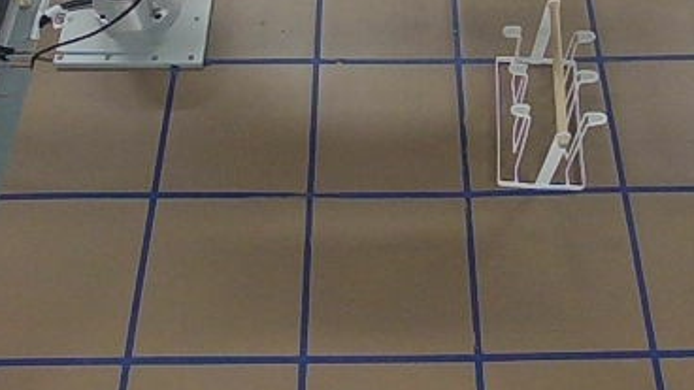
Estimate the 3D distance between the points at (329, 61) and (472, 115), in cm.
26.0
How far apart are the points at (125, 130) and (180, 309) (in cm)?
31.0
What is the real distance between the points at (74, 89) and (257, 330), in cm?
51.3
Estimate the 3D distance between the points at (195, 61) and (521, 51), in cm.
55.3
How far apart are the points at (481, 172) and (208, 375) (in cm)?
48.6
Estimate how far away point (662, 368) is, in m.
0.94
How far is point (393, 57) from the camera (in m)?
1.18
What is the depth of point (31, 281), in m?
1.00
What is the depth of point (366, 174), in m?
1.08
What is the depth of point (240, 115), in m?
1.13
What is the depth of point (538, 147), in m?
1.09
